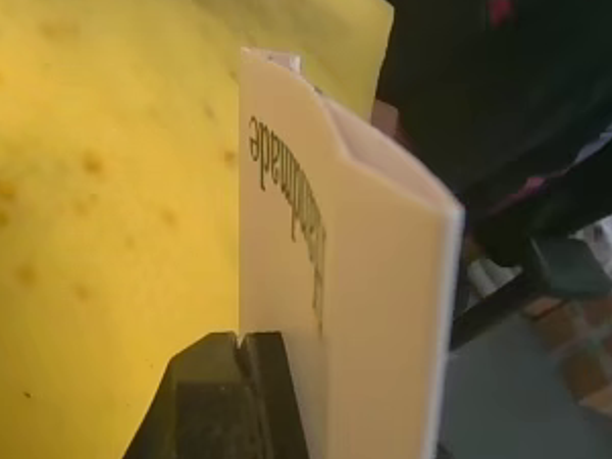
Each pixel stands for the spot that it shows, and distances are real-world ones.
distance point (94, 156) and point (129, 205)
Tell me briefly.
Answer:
That's roughly 1.5cm.
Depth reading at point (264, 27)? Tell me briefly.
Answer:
32.1cm or so.
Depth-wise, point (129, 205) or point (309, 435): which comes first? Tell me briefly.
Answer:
Point (309, 435) is in front.
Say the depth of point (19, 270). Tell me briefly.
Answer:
Estimated at 15.6cm.
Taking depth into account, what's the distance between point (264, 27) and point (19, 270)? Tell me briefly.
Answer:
I get 19.1cm.
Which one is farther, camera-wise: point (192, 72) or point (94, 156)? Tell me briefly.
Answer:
Point (192, 72), I'd say.
